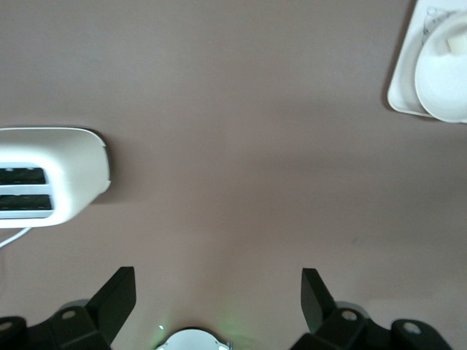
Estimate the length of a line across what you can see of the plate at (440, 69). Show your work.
Physical size ≈ 17.4 cm
Edges: (441, 24), (441, 119)
Apparent size = 119 - 24 = 95 px
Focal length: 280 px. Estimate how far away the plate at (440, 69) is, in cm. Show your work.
Distance = focal length · physical size / apparent size = 280 · 17.4 / 95 = 51.3 cm
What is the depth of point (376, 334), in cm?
10.1
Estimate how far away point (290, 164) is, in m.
0.586
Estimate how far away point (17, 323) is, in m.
0.098
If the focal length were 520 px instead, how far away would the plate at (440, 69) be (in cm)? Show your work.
Distance = focal length · physical size / apparent size = 520 · 17.4 / 95 = 95.2 cm
